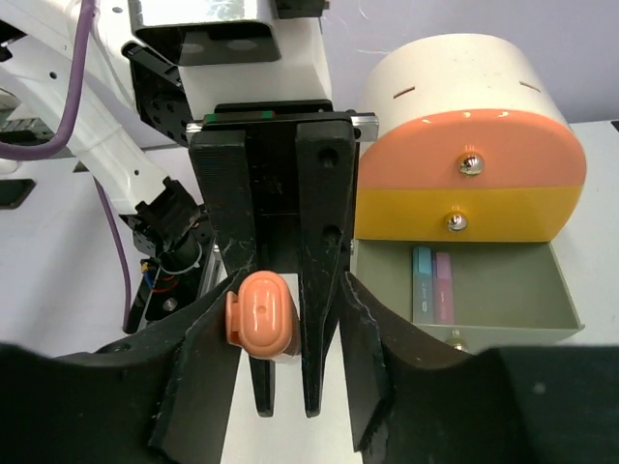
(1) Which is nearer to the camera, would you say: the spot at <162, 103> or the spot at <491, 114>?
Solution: the spot at <162, 103>
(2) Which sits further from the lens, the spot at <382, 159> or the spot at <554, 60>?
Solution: the spot at <554, 60>
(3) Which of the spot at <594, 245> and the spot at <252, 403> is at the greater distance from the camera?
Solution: the spot at <594, 245>
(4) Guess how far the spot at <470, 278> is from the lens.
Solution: 18.4 inches
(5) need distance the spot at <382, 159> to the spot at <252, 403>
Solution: 12.0 inches
